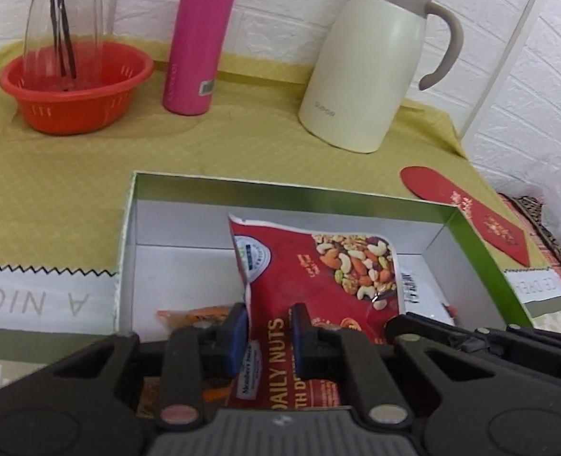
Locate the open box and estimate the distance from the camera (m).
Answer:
(485, 258), 0.268 m

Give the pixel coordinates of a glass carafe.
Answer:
[67,2]

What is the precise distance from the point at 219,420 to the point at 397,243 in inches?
11.39

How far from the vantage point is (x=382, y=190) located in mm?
427

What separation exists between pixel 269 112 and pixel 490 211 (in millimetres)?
363

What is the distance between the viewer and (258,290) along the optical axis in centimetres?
16.8

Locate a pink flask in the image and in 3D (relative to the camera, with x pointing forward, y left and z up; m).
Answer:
(200, 36), at (0.355, 0.091, 0.217)

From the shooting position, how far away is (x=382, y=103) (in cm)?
43.2

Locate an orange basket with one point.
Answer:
(76, 86)

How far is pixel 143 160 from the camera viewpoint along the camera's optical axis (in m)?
0.328

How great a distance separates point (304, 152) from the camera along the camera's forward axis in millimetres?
434

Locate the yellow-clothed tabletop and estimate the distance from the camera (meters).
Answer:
(36, 174), 0.270 meters

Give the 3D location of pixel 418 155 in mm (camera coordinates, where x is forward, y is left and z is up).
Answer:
(539, -223, 118)

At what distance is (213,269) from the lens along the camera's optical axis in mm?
260

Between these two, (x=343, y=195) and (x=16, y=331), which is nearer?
(x=16, y=331)

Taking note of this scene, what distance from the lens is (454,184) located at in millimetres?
495

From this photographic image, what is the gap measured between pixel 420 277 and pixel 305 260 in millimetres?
182

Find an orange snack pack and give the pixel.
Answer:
[198,316]

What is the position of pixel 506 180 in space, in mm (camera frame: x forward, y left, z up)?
(789, -590, 123)

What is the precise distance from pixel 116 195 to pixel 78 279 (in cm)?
9.3

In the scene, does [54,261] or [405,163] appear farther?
[405,163]

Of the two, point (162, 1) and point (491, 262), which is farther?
point (162, 1)

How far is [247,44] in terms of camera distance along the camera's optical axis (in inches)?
17.94
